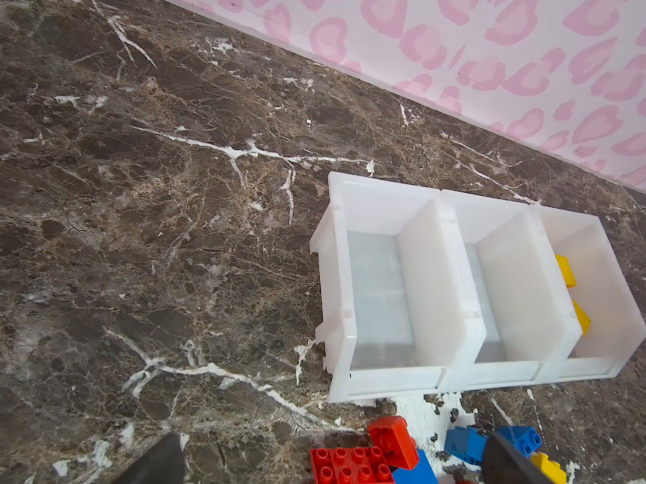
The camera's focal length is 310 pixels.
Which side edge of the image is the blue brick located at (520, 435) close to, right or left?
A: right B: left
A
Coming at the blue brick located at (520, 435) from the side opposite the blue lego located at (416, 481): is that the left or right in the camera image?
A: left B: right
B
